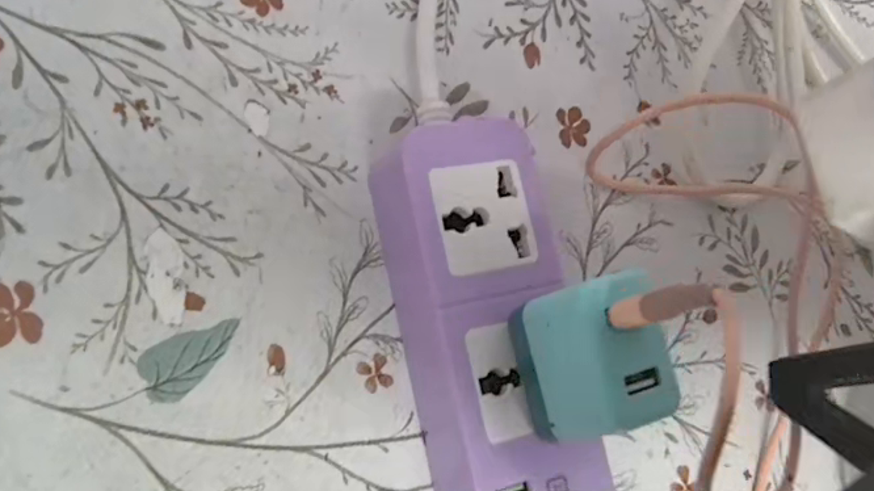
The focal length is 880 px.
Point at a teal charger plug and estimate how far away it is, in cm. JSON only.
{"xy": [597, 370], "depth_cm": 24.8}
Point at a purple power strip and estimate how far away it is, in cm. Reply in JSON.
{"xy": [457, 179], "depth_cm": 28.9}
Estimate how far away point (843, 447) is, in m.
0.249
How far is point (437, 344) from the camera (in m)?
0.275
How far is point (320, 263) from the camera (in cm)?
28.6
